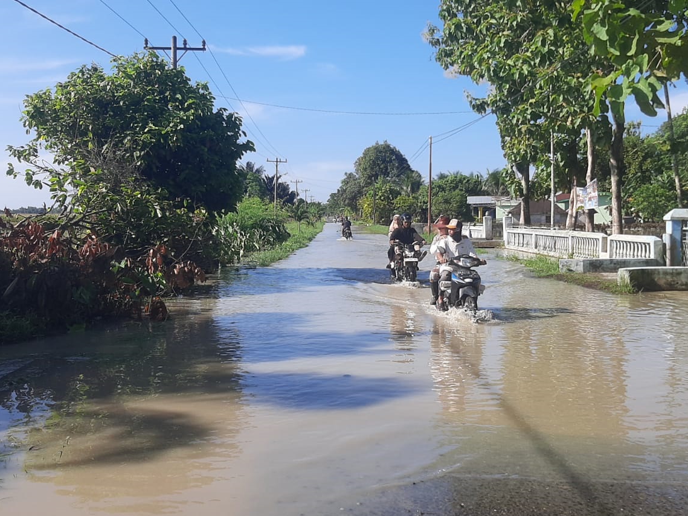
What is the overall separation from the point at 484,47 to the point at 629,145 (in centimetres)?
2599

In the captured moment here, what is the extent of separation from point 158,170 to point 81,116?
197cm

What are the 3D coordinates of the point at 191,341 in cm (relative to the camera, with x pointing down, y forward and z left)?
(110, 987, 202)

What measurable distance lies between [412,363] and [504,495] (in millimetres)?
3972

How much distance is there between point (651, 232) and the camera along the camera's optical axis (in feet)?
89.4

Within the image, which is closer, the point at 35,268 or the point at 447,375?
the point at 447,375

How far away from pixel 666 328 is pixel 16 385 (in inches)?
332

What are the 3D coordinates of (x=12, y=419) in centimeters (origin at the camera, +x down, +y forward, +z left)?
(130, 607, 267)

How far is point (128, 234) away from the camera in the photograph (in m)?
13.6

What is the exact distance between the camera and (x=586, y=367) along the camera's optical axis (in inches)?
310

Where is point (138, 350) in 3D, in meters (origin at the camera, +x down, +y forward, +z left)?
(1.13, 9.10, 2.50)

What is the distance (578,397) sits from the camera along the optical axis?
6596mm

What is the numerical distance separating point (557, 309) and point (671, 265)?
19.4ft

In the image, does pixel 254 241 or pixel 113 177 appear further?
pixel 254 241

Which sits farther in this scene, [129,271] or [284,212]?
[284,212]

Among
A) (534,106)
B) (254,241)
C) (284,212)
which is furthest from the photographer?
(284,212)

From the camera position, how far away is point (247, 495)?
14.3 ft

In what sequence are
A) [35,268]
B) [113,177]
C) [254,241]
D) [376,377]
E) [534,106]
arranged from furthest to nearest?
[254,241], [534,106], [113,177], [35,268], [376,377]

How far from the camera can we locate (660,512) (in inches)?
158

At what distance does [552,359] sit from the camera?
328 inches

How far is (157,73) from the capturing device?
1663 centimetres

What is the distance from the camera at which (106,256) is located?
1098 centimetres

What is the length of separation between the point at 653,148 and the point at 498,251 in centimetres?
1468
